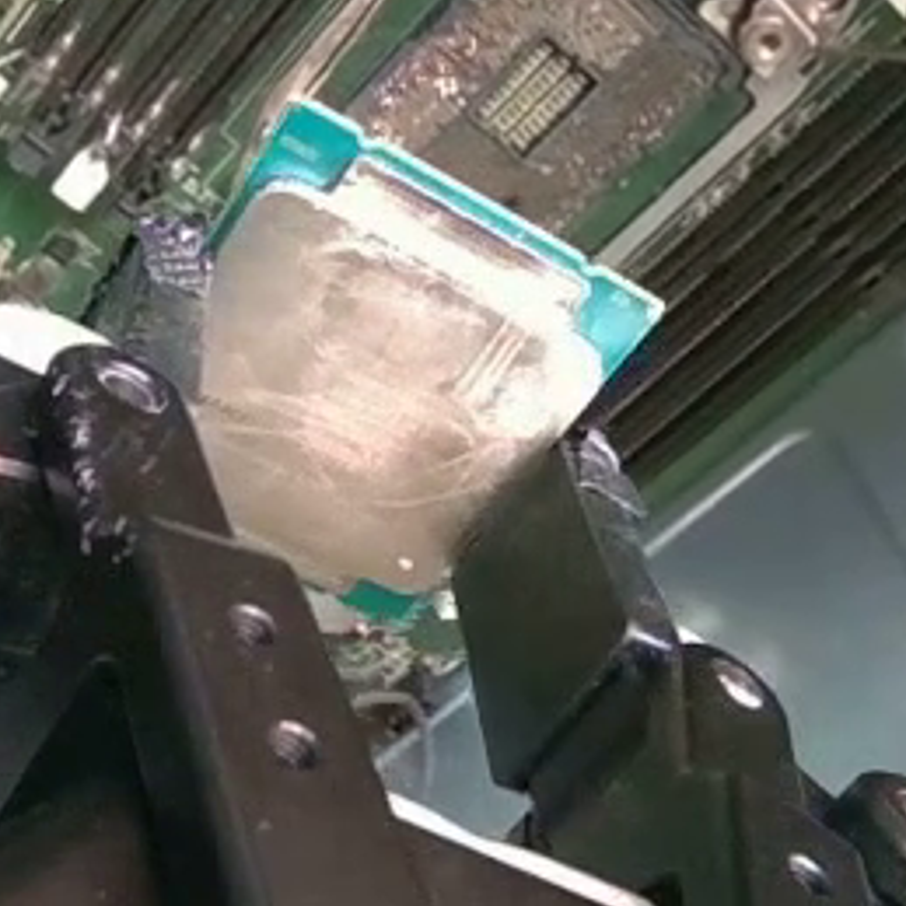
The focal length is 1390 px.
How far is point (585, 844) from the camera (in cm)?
11.2
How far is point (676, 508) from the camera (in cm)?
30.8
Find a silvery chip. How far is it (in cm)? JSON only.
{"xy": [386, 386], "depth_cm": 14.5}
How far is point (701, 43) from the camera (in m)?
0.249
